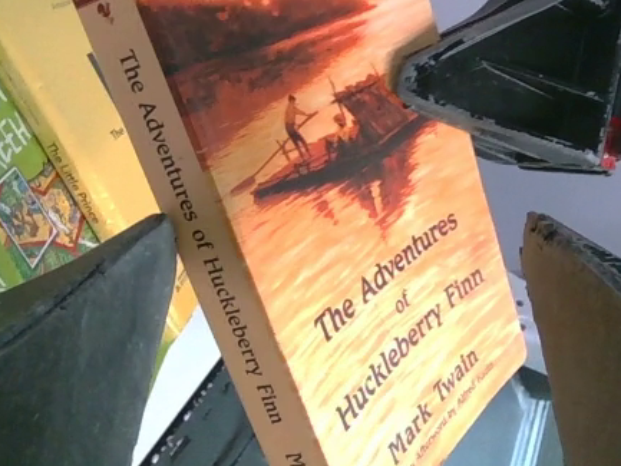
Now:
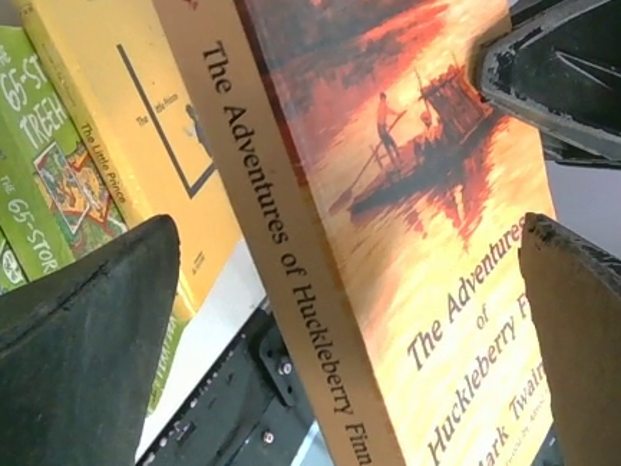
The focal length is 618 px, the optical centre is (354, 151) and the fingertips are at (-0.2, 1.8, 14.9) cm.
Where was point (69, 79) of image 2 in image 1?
[30, 97]
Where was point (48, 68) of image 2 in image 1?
[7, 86]
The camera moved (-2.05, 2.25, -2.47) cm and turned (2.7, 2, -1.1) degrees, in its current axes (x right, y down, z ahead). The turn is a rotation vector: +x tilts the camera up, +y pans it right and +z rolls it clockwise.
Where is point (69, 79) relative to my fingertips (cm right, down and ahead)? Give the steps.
In image 1: (30, 97)
Lens distortion: small
Corrected for the turn = (30, 97) rotated by (-2.7, -2, 1.1) degrees = (4, 119)
Disparity in x = 4 − 69 = -65 px
Pixels from centre = 4 − 354 = -350 px
Depth = (focal length × move right − pixels from centre × move ahead) ÷ disparity = (618 × (-2.05) − (-350) × (-2.47)) ÷ (-65) = (-1266.9 − 864.5) ÷ (-65) = -2131.4 ÷ (-65) = 32.8 cm
Right of the camera = (x − centre x) × depth ÷ focal length = (69 − 354) × 32.8 ÷ 618 = -15.1 cm
Down from the camera = (y − centre y) × depth ÷ focal length = (79 − 151) × 32.8 ÷ 618 = -3.8 cm
Offset = (right, down, depth) − fingertips = (-15.1, -3.8, 32.8) − (-0.2, 1.8, 14.9) = (-14.9, -5.6, 17.9) cm
Would closing now pinch that exact spot? no
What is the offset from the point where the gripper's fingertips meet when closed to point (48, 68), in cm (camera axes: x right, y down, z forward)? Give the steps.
In image 1: (7, 86)
Lens distortion: small
Corrected for the turn = (7, 86) rotated by (-2.7, -2, 1.1) degrees = (-19, 107)
Disparity in x = -19 − 48 = -67 px
Pixels from centre = -19 − 354 = -373 px
Depth = (focal length × move right − pixels from centre × move ahead) ÷ disparity = (618 × (-2.05) − (-373) × (-2.47)) ÷ (-67) = (-1266.9 − 921.31) ÷ (-67) = -2188.21 ÷ (-67) = 32.7 cm
Right of the camera ≈ -16.4 cm
Down from the camera ≈ -4.5 cm
Offset = (right, down, depth) − fingertips = (-16.4, -4.5, 32.7) − (-0.2, 1.8, 14.9) = (-16.2, -6.3, 17.8) cm
Would closing now pinch that exact spot? no
